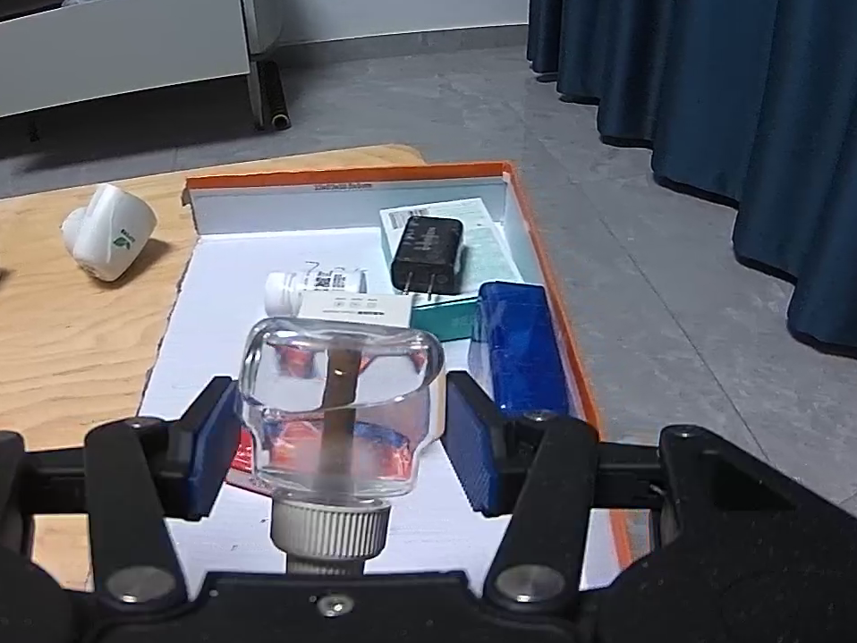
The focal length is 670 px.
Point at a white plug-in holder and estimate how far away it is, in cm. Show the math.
Location: (105, 235)
Endpoints: (79, 265), (134, 195)
Apparent span = sqrt((134 - 79)^2 + (265 - 195)^2) = 89 px
Actual span ≈ 5.8 cm
Distance from the camera = focal length * actual span / apparent span = 670 * 5.8 / 89 = 43.7 cm
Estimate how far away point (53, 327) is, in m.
0.393
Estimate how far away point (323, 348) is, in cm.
12.1
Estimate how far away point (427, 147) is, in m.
1.312
